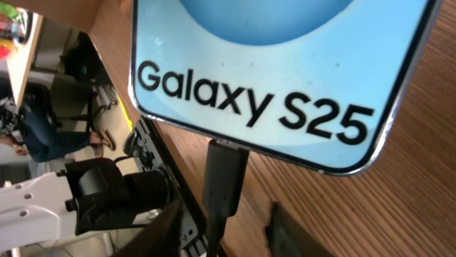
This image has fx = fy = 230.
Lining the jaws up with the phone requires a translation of 12mm right and 60mm up.
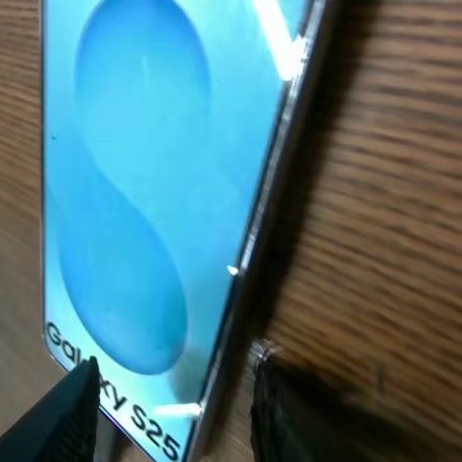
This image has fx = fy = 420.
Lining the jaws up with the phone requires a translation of 0mm right and 65mm up.
